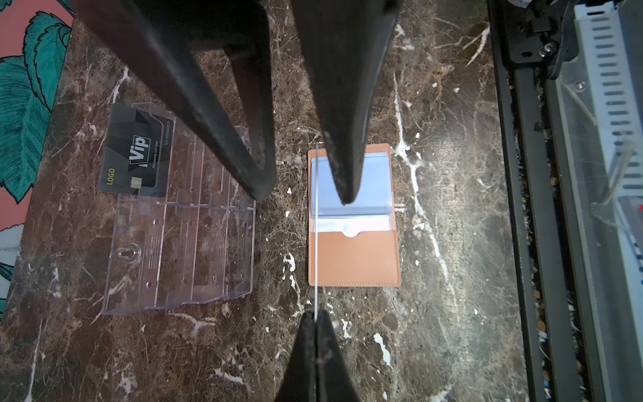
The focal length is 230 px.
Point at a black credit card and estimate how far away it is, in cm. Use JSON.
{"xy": [135, 172], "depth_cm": 23.6}
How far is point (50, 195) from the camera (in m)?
0.372
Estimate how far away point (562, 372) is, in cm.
21.8
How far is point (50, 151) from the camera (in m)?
0.388
